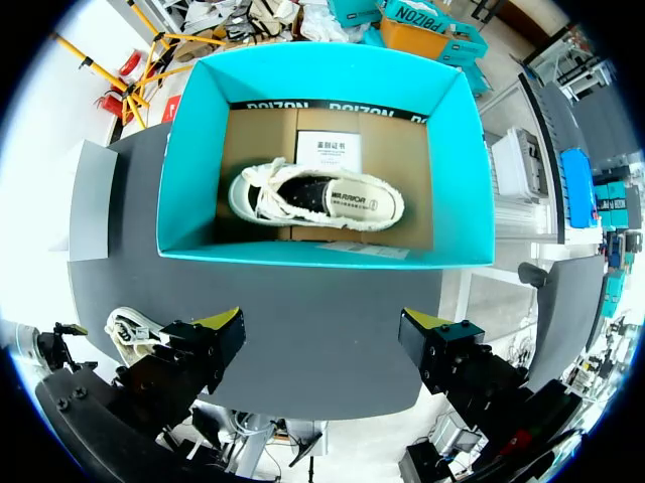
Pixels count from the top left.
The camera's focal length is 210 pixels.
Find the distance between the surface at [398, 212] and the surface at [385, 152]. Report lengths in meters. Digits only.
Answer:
0.12
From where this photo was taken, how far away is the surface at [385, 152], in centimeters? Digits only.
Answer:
34
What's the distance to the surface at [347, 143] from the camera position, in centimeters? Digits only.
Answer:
35
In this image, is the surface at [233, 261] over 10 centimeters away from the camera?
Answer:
Yes
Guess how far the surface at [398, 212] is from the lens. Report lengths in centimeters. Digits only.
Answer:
30
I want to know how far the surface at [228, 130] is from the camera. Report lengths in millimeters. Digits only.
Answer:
337
